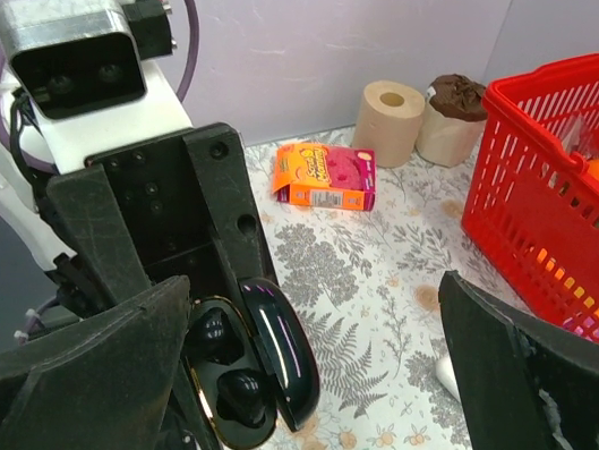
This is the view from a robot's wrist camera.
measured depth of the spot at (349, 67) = 81 centimetres
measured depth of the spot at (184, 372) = 16 centimetres
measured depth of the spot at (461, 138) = 73 centimetres
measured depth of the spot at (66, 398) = 8 centimetres
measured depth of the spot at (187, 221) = 20 centimetres
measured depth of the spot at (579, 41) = 72 centimetres
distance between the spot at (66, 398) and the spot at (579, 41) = 89 centimetres
